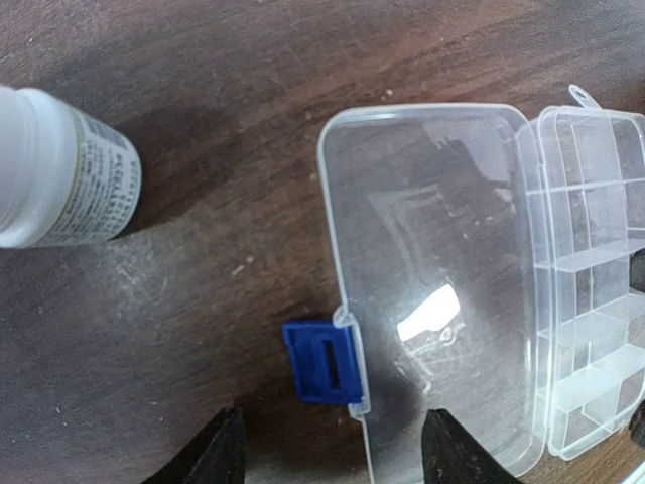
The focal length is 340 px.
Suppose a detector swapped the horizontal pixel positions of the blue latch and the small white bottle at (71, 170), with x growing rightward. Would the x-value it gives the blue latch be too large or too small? too small
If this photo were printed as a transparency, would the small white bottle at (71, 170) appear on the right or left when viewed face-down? right
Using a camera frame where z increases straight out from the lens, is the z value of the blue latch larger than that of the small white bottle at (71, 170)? yes
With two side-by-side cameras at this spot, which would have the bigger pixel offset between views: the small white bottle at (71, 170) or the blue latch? the small white bottle
